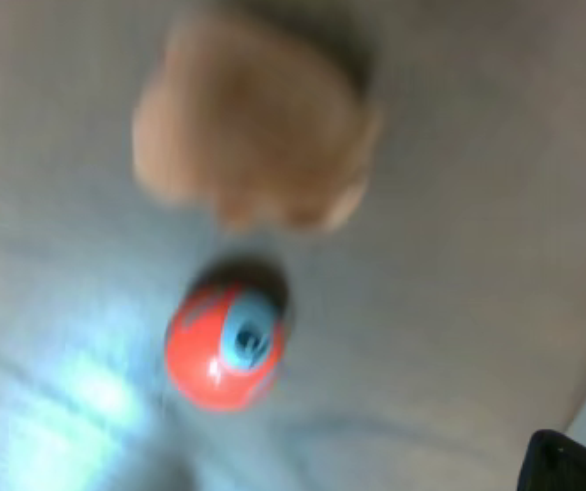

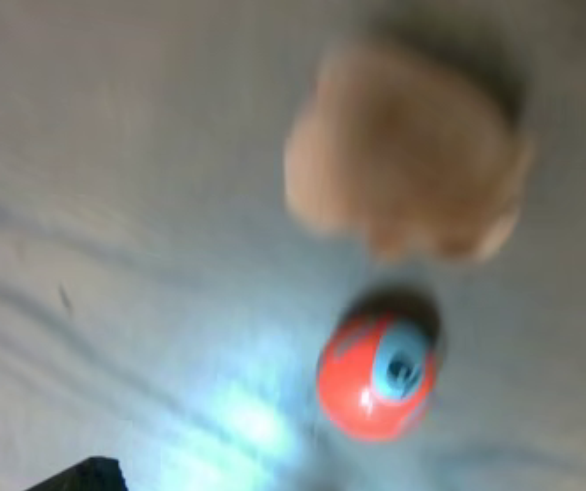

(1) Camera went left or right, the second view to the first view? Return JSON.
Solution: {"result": "right"}
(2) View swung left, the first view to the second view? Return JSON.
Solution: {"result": "yes"}
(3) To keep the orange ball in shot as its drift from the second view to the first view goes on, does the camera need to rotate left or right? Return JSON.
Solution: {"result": "left"}
